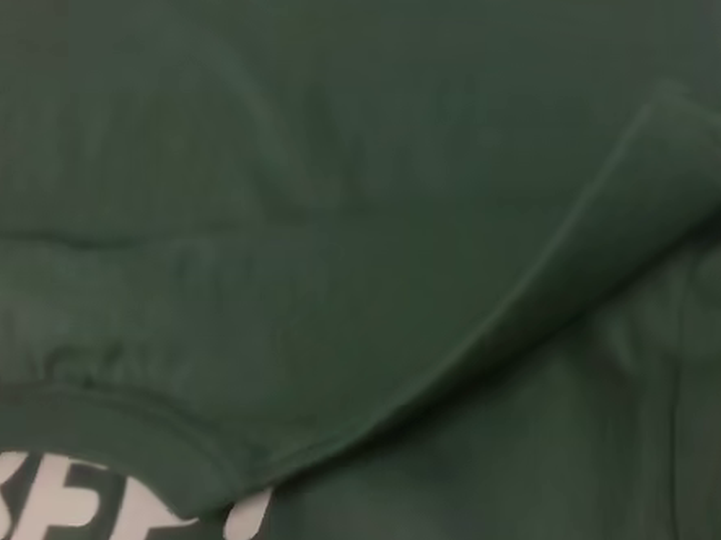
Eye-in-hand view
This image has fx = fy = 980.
nearer item, the spot at pixel [617, 361] vs the spot at pixel [448, 72]: The spot at pixel [617, 361].
nearer item, the spot at pixel [96, 290] vs the spot at pixel [109, 532]: The spot at pixel [109, 532].
the spot at pixel [399, 52]/the spot at pixel [290, 441] farther from lens: The spot at pixel [399, 52].
